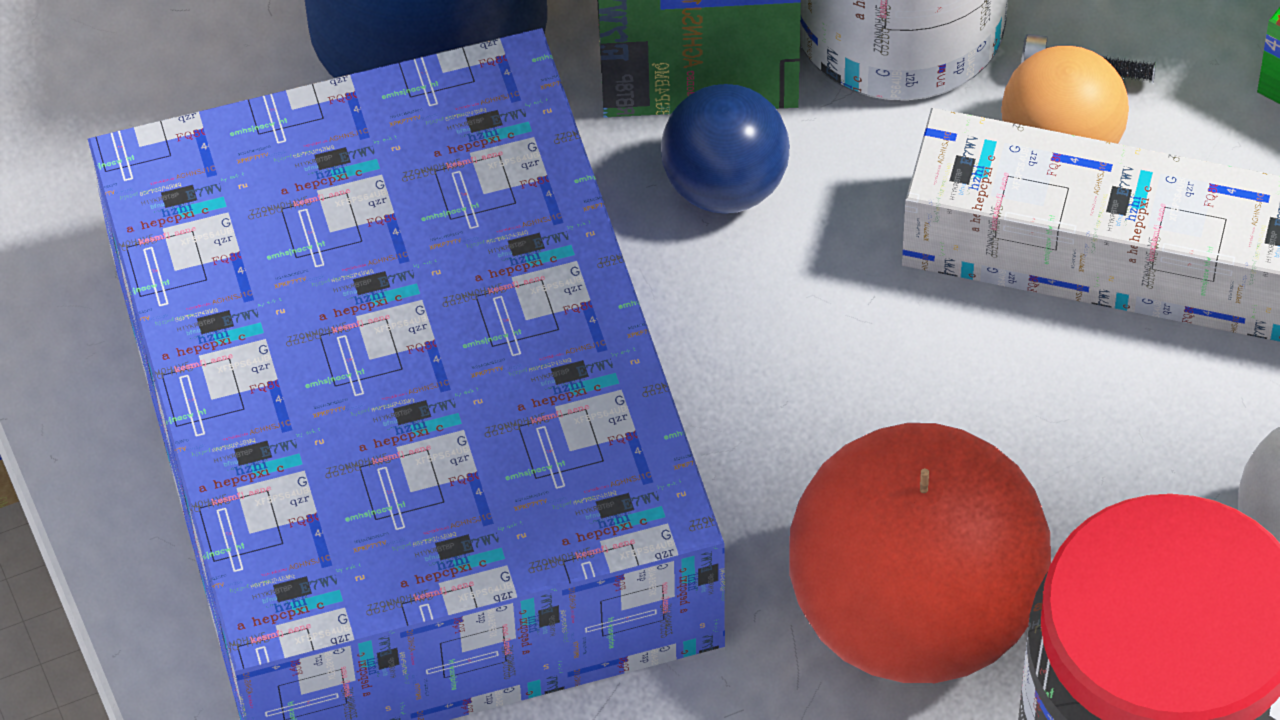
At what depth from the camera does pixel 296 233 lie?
1.412m

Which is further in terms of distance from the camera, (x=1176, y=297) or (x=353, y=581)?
(x=1176, y=297)

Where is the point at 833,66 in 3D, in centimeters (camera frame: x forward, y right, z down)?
(151.2, 6.6, -10.1)

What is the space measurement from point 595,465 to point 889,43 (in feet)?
0.693

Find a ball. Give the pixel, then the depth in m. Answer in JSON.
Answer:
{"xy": [725, 148], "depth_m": 1.460}

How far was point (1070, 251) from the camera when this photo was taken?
4.751ft

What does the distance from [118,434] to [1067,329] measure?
1.037ft

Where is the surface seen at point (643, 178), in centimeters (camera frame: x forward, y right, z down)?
(150.3, 0.1, -6.2)

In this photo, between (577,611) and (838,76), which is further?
(838,76)

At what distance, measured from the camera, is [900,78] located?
150.3cm

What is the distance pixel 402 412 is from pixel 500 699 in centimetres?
9.6

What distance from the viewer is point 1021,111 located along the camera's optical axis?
1.475 m

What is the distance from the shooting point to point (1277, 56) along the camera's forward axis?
1495 mm

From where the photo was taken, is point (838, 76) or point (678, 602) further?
point (838, 76)

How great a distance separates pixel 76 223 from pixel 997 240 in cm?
31.2

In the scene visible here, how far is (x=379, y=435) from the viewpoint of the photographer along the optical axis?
4.494 feet

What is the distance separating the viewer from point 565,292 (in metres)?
1.398

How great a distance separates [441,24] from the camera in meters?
1.480
